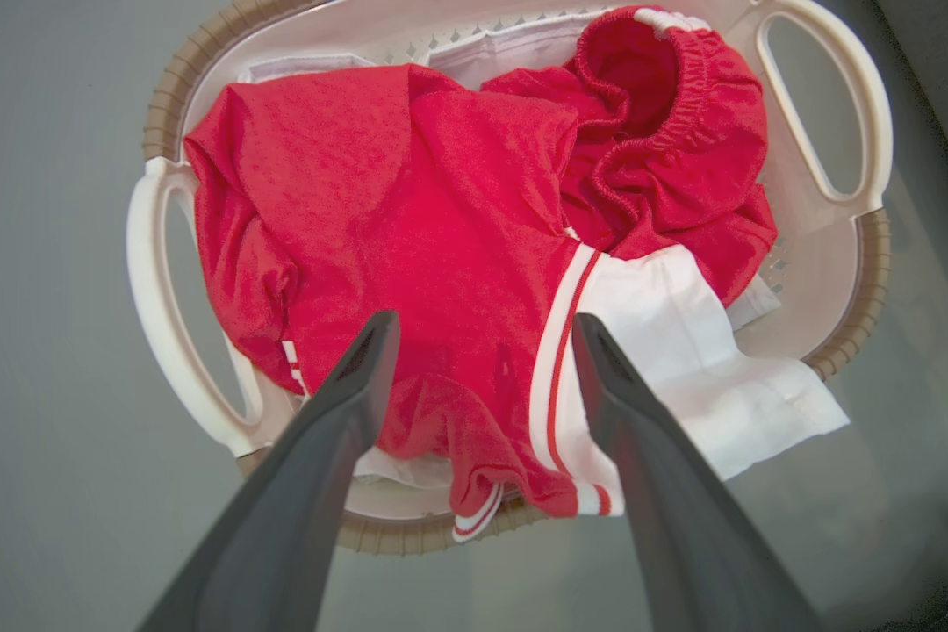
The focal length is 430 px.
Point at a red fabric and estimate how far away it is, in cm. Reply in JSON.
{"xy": [661, 89], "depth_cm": 21.3}
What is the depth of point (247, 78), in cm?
18.1
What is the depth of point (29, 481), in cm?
27.8
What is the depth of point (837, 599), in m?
0.32
